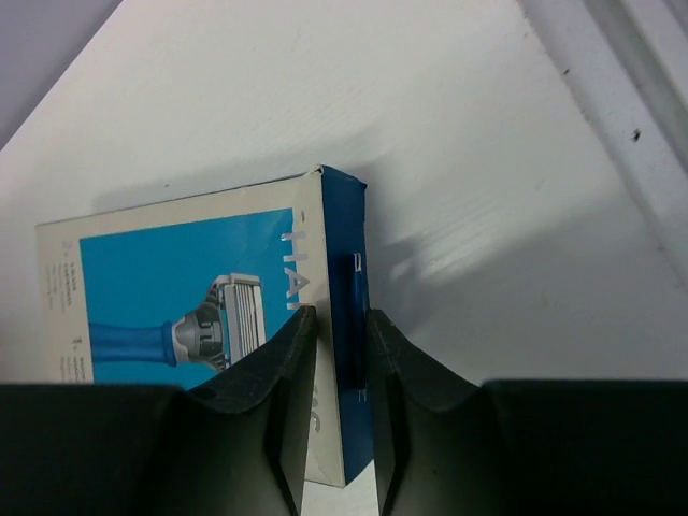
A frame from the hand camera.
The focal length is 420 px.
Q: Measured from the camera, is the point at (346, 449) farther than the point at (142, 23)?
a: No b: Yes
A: a
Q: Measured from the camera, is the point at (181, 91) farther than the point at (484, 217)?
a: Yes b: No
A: a
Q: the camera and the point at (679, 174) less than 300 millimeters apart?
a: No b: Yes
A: b
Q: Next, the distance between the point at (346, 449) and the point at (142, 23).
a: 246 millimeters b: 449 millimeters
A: a
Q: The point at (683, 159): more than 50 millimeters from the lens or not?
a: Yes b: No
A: a
